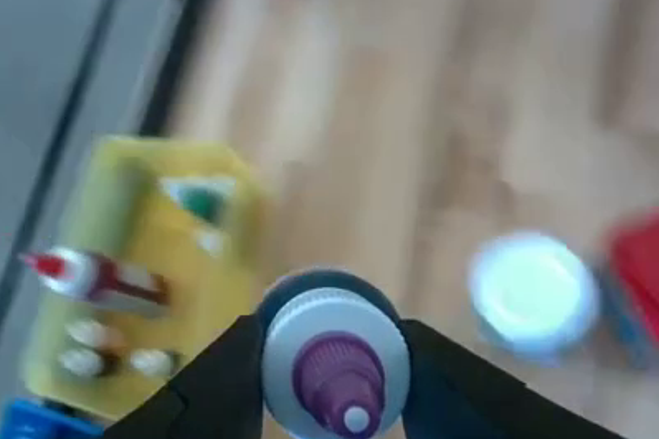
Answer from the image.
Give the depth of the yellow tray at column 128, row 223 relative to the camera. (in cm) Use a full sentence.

Along the camera's viewing axis, the yellow tray at column 128, row 223 is 43.7 centimetres out.

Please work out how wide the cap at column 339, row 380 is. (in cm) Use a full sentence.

The width across the cap at column 339, row 380 works out to 1.8 centimetres.

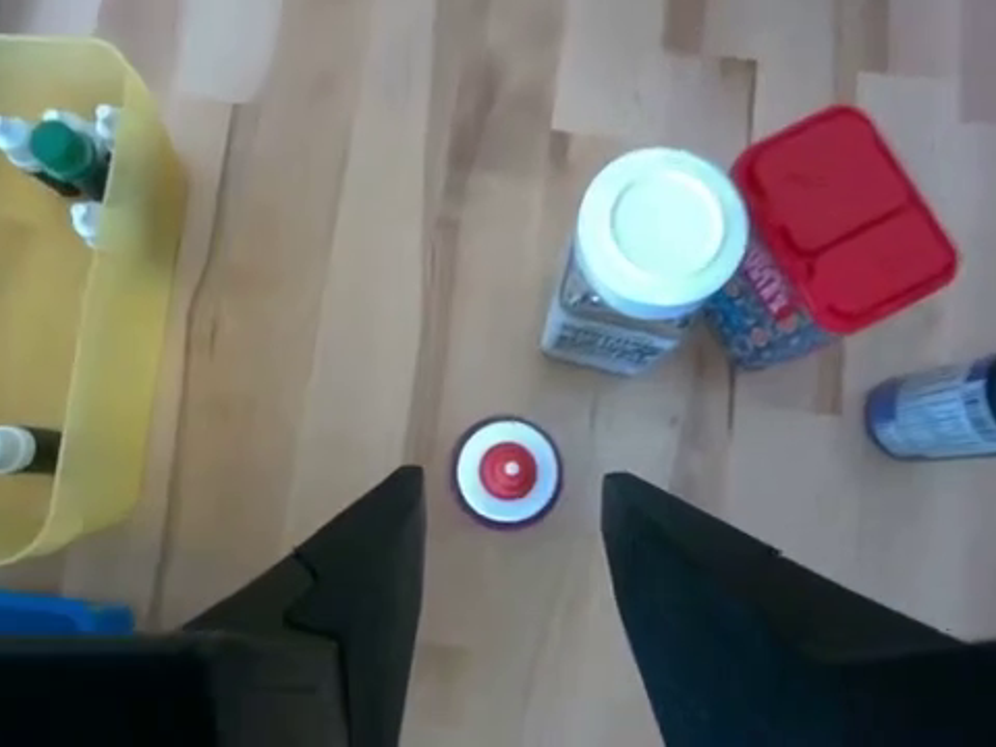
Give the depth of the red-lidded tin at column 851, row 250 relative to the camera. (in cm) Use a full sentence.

Along the camera's viewing axis, the red-lidded tin at column 851, row 250 is 20.1 centimetres out.

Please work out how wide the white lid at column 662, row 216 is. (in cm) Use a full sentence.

The width across the white lid at column 662, row 216 works out to 4.7 centimetres.

